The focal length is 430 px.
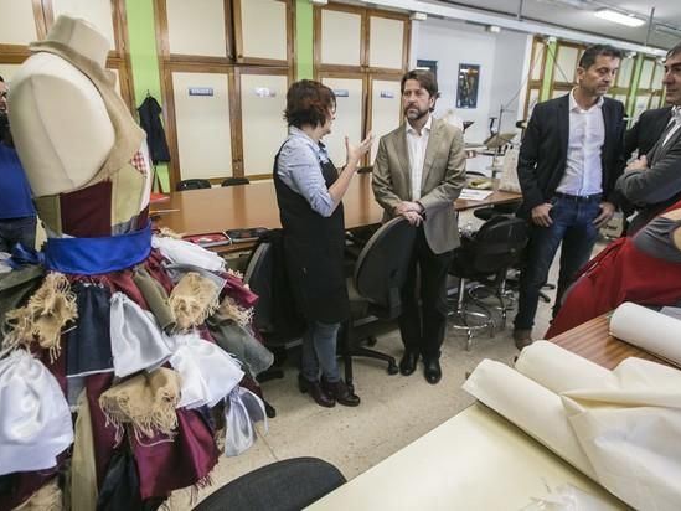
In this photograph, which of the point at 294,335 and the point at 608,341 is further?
the point at 294,335

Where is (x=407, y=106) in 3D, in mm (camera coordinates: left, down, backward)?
(-328, -734, -2131)

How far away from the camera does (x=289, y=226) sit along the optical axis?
1808 mm

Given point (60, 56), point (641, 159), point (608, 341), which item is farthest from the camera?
point (641, 159)

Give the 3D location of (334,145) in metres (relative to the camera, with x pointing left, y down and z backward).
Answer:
(0.09, -1.48, -5.82)

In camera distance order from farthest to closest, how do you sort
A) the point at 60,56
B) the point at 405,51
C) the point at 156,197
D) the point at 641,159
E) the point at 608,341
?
the point at 405,51 → the point at 156,197 → the point at 641,159 → the point at 608,341 → the point at 60,56

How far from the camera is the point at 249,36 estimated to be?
474 cm

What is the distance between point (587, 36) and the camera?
6.15 metres

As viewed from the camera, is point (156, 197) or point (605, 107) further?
point (156, 197)

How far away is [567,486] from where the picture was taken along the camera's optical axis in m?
0.72

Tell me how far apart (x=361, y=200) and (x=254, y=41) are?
2.84 metres

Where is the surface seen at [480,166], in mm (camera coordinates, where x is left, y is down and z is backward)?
(-2228, -1410, -6914)

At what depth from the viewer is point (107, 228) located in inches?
33.9

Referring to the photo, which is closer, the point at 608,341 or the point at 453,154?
the point at 608,341

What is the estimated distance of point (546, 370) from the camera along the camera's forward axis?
3.07ft

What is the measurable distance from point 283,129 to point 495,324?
349cm

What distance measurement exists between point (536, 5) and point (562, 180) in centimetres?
535

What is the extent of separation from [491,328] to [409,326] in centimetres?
80

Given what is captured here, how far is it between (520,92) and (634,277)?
24.6 ft

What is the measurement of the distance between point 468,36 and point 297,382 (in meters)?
7.06

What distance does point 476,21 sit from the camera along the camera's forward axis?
14.4ft

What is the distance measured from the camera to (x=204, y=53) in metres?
4.56

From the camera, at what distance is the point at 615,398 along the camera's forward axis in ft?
2.51
